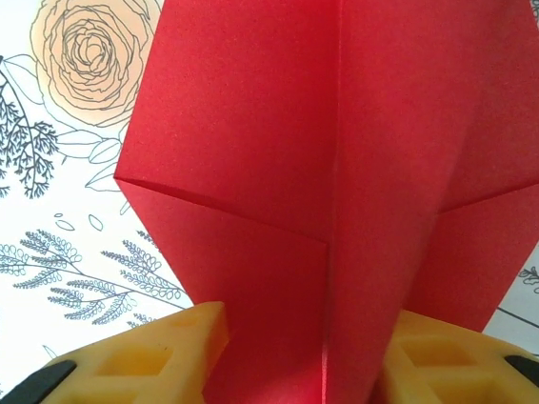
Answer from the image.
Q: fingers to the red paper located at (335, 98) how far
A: 5.5 cm
